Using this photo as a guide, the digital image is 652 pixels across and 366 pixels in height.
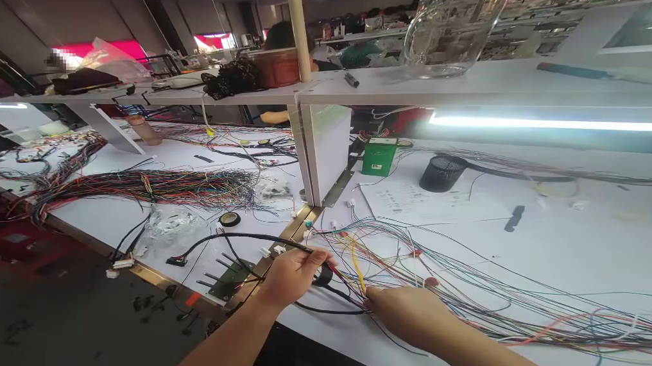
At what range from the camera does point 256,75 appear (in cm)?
36.5

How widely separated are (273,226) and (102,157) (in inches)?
45.48

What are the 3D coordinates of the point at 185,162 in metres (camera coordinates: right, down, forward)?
(-0.614, -0.119, 0.830)

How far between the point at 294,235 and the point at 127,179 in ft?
2.442

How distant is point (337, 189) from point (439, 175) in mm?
272

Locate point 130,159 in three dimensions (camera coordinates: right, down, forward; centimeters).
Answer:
(-97.4, -15.7, 90.7)

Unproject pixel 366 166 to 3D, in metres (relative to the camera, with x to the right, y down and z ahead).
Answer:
(0.123, -0.068, 0.660)

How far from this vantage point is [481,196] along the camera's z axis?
0.583 metres

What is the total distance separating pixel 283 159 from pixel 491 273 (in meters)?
0.705

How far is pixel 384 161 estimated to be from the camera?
63.6 cm

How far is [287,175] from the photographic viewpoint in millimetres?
682

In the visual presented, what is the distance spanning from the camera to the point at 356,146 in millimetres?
880

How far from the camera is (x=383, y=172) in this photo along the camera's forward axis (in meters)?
0.663

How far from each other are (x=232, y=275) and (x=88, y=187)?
0.798 m

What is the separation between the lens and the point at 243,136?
100.1cm

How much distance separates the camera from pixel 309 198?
0.535 meters

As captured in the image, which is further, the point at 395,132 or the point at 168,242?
the point at 395,132

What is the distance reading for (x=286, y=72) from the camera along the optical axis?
37.3 centimetres

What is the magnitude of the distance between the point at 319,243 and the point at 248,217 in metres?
0.217
